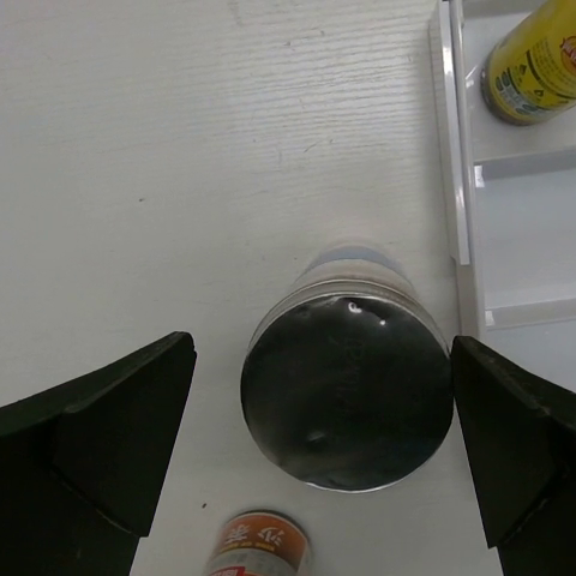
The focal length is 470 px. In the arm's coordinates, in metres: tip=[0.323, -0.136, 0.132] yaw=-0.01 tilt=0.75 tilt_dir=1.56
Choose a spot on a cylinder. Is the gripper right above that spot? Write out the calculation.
Cylinder: at (347, 387)
Where the gripper would land: (319, 345)
Offset right in the image ~ 0.009 m
Offset up in the image ~ -0.005 m
Image right, in the arm's axes = (cos(yaw), sin(yaw)) = (cos(-0.01), sin(-0.01)) = (1.000, -0.010)
Image up, in the arm's axes = (-sin(yaw), cos(yaw)) = (0.010, 1.000)
Move = offset right * image right + offset up * image up = 0.009 * (1.000, -0.010) + (-0.005) * (0.010, 1.000) = (0.009, -0.005) m
Goal = tip + move = (0.323, -0.136) + (0.009, -0.005) = (0.332, -0.141) m
Length of the move = sqrt(0.009**2 + (-0.005)**2) = 0.010 m
Lined up (within 0.02 m)? 0.010 < 0.02, so yes
